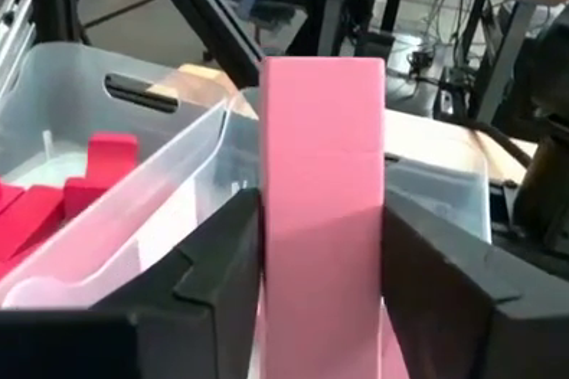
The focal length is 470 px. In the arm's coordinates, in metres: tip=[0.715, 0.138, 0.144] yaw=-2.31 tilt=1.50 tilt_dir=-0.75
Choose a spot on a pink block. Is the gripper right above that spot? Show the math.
Pink block: pixel (324, 173)
Where the gripper would land: (318, 212)
Offset right in the image ≈ -0.002 m
Offset up in the image ≈ -0.010 m (measured in the arm's xy plane; from this camera angle, the point appears above the landing spot)
Image right, in the arm's axes = (cos(yaw), sin(yaw)) = (cos(-2.31), sin(-2.31)) = (-0.674, -0.739)
Image up, in the arm's axes = (-sin(yaw), cos(yaw)) = (0.739, -0.674)
Move = offset right × image right + offset up × image up = -0.002 × (-0.674, -0.739) + (-0.010) × (0.739, -0.674) = (-0.006, 0.008) m
Goal = tip + move = (0.715, 0.138) + (-0.006, 0.008) = (0.709, 0.146) m
Length of the move = √((-0.006)² + 0.008²) = 0.010 m
Lined up (within 0.02 m)? 0.010 < 0.02, so yes
